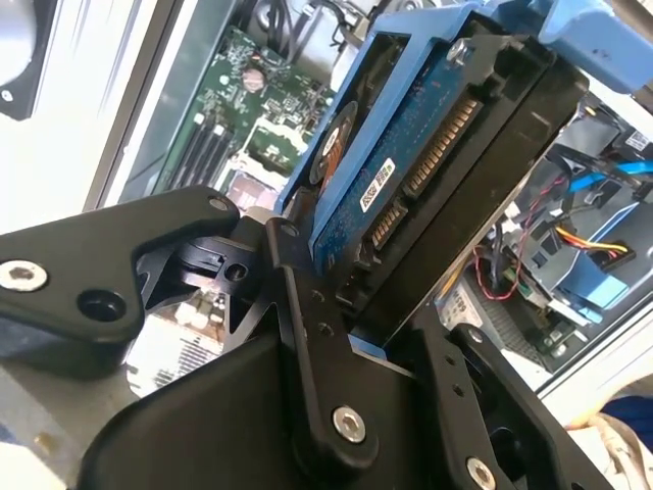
Say which is more distant from the camera: the surface at (387, 428) or the surface at (289, 264). Use a full sentence. -> Looking at the surface at (387, 428) and the surface at (289, 264), the one further back is the surface at (289, 264).
Determine whether the surface at (363, 204) is located at a distance greater than 55 millimetres from the camera. Answer yes or no. -> Yes.
Compute the norm of the vector from the surface at (363, 204) to the surface at (269, 259). [millimetres] Use a full sentence. -> Between the surface at (363, 204) and the surface at (269, 259), the distance is 30 millimetres.
Check if the surface at (269, 259) is closer to camera than the surface at (162, 67). Answer yes or no. -> Yes.
depth of the surface at (451, 386)
[millimetres] Use a full sentence. -> The surface at (451, 386) lies at roughly 89 millimetres from the camera.
Work out how far the surface at (510, 378) is from the camera's viewpoint. [millimetres] Use a full sentence. -> The surface at (510, 378) sits 107 millimetres from the camera.
